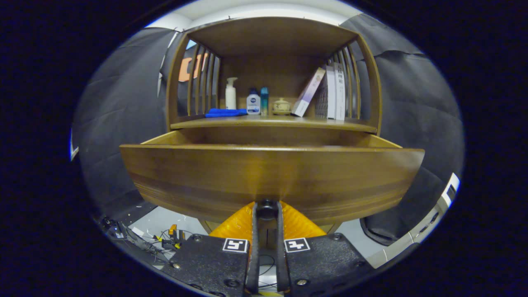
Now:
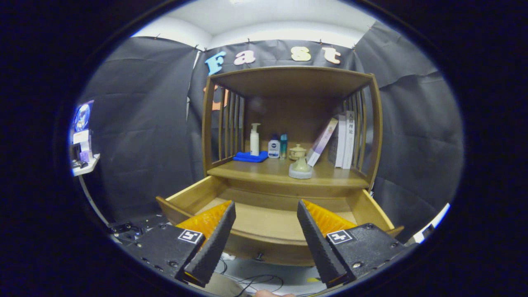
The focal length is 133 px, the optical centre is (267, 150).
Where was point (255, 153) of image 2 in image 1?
[232, 108]
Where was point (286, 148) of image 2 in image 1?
[267, 103]
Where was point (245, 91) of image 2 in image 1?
[221, 47]
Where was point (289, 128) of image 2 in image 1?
[270, 85]
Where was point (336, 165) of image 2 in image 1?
[328, 115]
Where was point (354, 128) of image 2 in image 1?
[344, 78]
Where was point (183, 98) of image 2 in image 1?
[156, 75]
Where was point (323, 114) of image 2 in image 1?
[307, 72]
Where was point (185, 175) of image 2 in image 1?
hidden
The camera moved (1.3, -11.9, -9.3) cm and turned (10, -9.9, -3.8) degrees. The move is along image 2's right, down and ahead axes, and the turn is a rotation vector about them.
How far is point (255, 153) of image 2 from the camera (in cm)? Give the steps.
In image 1: (232, 108)
Lens distortion: too large to triangulate
Depth by eye ≈ 65.8 cm
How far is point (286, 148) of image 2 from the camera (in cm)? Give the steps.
In image 1: (267, 103)
Lens distortion: too large to triangulate
Depth by eye ≈ 67.8 cm
